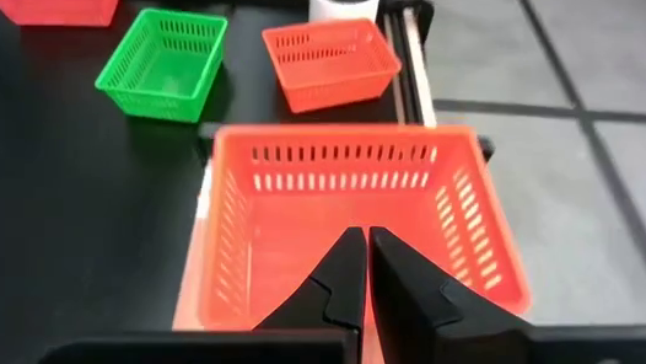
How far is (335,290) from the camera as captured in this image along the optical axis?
0.226 ft

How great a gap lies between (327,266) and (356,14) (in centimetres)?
54.5

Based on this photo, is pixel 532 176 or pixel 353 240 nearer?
pixel 353 240

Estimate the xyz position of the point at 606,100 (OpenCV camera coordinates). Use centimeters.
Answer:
(137.7, -39.6, 185.9)

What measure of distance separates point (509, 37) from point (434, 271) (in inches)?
94.52

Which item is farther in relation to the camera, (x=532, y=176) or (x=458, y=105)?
(x=458, y=105)

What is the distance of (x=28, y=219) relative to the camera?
428 millimetres

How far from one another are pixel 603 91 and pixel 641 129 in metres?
0.280

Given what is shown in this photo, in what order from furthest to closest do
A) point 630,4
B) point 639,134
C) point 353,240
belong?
point 630,4
point 639,134
point 353,240

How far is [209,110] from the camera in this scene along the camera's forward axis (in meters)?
0.535

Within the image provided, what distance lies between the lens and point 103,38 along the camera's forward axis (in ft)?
2.020

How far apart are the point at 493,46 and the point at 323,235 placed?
202.0cm

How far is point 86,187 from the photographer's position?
0.455m

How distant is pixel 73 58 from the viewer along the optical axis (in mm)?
586

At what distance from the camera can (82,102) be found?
0.535m

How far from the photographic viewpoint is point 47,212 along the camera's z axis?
17.11 inches

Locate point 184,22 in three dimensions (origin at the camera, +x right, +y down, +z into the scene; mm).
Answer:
(-192, -222, 559)

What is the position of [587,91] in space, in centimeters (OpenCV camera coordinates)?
(130.2, -44.3, 188.5)

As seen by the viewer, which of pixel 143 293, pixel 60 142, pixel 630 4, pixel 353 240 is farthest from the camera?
pixel 630 4

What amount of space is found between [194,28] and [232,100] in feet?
0.391

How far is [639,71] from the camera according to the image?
201.4 centimetres

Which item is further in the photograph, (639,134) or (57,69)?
(639,134)

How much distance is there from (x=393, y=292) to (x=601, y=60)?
2.557 meters
